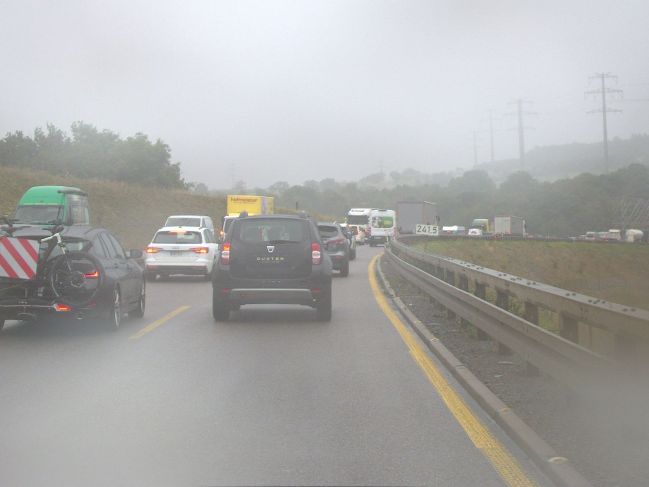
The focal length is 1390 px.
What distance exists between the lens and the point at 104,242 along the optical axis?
678 inches

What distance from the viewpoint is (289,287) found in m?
20.0

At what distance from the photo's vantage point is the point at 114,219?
17.2 m

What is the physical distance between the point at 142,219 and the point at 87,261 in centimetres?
85

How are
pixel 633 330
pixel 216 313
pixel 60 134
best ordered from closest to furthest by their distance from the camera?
pixel 633 330
pixel 60 134
pixel 216 313

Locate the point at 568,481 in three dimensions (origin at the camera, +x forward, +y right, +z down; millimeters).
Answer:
(6710, 1174, 1136)

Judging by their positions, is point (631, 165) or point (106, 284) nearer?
point (631, 165)

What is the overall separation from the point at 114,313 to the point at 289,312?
11.6ft

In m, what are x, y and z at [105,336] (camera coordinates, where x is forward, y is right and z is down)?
(17.22, -2.72, 1.15)

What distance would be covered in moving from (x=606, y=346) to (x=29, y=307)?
37.0ft

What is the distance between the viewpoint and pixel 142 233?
1715 cm

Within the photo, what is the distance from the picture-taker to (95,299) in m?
17.4

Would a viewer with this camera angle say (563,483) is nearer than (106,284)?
Yes

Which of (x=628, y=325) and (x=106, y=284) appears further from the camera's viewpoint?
(x=106, y=284)

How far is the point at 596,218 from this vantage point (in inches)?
267

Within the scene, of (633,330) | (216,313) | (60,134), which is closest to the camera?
(633,330)

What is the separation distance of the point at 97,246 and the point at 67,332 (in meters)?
1.17

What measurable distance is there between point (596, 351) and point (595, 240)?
21.2 inches

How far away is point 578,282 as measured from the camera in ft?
22.2

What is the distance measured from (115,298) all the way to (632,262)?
11225 millimetres

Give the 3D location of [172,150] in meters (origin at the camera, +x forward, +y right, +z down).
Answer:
(17.25, -1.88, -1.15)

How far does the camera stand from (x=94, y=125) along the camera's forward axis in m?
17.1

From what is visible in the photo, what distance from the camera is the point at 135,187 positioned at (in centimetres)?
1714
